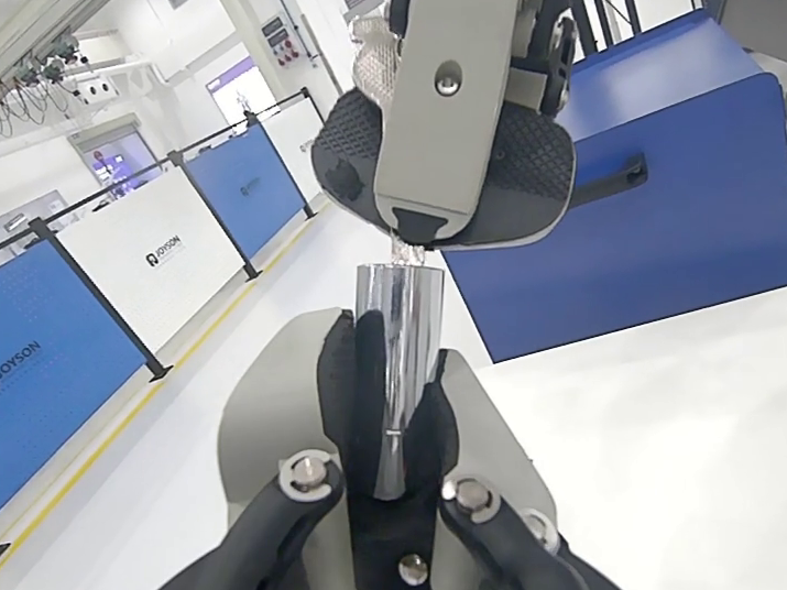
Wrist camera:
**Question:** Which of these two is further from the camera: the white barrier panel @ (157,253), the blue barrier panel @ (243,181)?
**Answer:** the blue barrier panel

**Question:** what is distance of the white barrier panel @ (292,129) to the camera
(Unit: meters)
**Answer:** 5.538 m

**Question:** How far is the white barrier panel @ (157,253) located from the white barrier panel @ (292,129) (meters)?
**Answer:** 2.508 m

